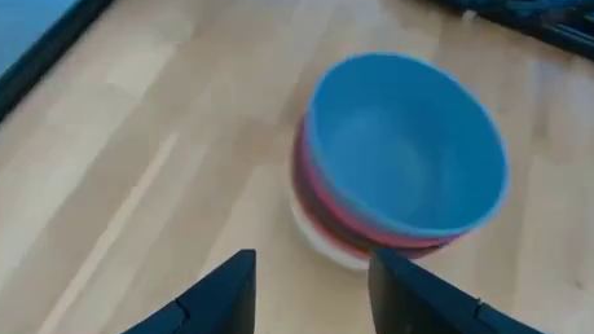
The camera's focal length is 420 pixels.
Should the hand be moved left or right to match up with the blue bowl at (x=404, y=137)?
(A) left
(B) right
(B) right
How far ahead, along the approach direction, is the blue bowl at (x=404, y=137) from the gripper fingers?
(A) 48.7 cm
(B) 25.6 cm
(B) 25.6 cm
